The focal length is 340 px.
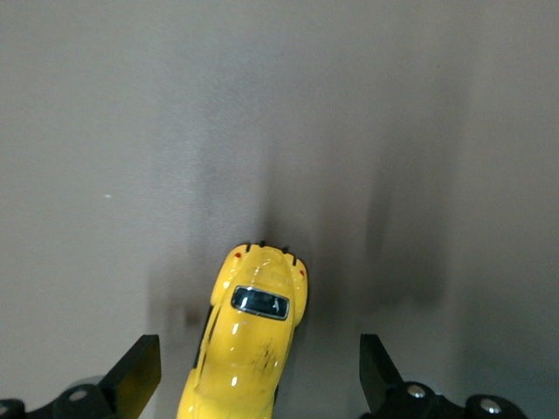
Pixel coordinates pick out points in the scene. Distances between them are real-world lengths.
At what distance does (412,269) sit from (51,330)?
0.20 m

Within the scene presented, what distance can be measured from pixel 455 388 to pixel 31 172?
259 mm

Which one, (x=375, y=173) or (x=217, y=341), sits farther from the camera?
(x=375, y=173)

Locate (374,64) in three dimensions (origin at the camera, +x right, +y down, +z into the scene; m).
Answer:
(0.047, -0.076, 0.172)

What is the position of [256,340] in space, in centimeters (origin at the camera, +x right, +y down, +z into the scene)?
(-1.1, 5.3, 14.0)

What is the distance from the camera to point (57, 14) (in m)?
0.16

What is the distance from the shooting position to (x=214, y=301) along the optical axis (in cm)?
15.4

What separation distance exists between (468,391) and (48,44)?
29.2 cm

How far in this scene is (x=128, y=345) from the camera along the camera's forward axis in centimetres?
18.2

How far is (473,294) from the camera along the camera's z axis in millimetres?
188

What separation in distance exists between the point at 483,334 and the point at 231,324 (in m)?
0.15

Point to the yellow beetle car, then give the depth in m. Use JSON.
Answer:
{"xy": [248, 345], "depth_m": 0.139}

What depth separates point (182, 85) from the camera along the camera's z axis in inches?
6.65

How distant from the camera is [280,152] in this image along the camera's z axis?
6.89 inches

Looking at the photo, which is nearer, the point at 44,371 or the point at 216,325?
the point at 216,325

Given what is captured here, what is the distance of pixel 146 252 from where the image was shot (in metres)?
0.18

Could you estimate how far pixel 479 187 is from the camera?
18.2 cm

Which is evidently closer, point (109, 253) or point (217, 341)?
point (217, 341)
